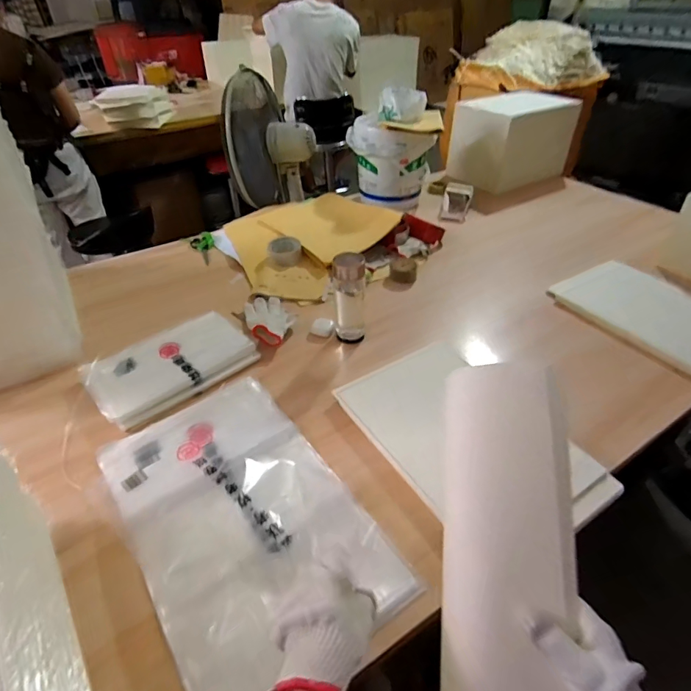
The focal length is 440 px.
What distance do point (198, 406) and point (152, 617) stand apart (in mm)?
347

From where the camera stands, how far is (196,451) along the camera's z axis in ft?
2.391

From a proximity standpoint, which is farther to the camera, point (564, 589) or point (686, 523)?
point (686, 523)

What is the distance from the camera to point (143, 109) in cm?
227.2

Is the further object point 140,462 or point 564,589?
point 140,462

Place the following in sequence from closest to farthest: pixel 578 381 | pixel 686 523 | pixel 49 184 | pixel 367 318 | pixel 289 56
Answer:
pixel 578 381 → pixel 367 318 → pixel 686 523 → pixel 49 184 → pixel 289 56

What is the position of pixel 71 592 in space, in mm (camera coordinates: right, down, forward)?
(-350, 316, 561)

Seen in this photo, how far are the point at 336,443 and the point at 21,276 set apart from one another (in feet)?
2.013

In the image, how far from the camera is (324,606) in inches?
15.20

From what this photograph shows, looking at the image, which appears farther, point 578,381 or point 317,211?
point 317,211

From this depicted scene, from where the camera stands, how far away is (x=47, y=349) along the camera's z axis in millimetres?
845

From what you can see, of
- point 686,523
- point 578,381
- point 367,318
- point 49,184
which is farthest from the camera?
point 49,184

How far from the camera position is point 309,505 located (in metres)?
0.632

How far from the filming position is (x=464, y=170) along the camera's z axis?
1.623 metres

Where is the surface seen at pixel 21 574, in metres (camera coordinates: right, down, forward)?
(-0.308, 0.218, 0.417)

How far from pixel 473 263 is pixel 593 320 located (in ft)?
0.950

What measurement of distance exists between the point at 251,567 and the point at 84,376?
0.528 meters

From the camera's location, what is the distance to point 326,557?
462 millimetres

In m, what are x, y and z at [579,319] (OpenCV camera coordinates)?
(0.515, -0.057, 0.964)

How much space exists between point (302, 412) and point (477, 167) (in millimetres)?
1209

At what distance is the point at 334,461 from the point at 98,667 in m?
0.400

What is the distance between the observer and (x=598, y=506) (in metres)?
0.664

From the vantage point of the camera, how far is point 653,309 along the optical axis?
42.20 inches
